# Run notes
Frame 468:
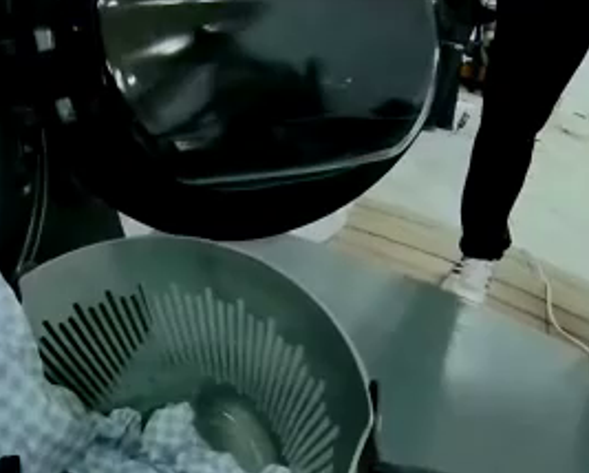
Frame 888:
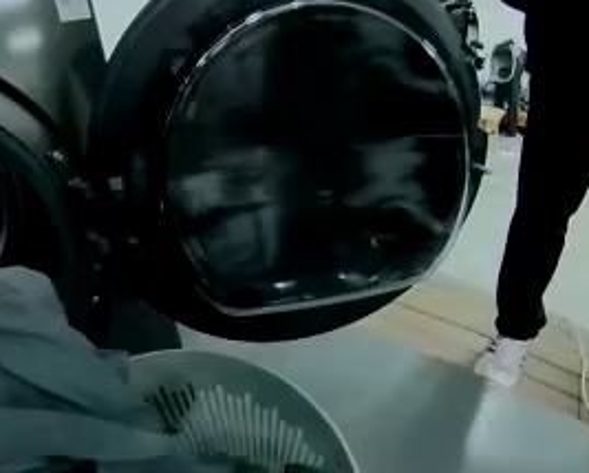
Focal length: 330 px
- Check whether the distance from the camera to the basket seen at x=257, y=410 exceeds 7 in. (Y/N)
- Y
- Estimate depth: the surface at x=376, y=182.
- 14.4 in
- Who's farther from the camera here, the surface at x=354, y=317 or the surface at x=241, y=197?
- The surface at x=354, y=317
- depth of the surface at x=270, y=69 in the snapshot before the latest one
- 11.9 in
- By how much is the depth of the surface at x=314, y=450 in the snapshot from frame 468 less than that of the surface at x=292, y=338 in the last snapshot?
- 8.5 in
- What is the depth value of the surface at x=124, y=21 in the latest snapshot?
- 12.3 in
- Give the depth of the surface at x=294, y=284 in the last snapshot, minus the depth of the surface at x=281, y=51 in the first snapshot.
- 2.7 in
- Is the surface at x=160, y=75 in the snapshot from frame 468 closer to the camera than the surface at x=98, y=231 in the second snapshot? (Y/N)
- Y
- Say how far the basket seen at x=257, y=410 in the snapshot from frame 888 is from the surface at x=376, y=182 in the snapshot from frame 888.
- 11.8 in
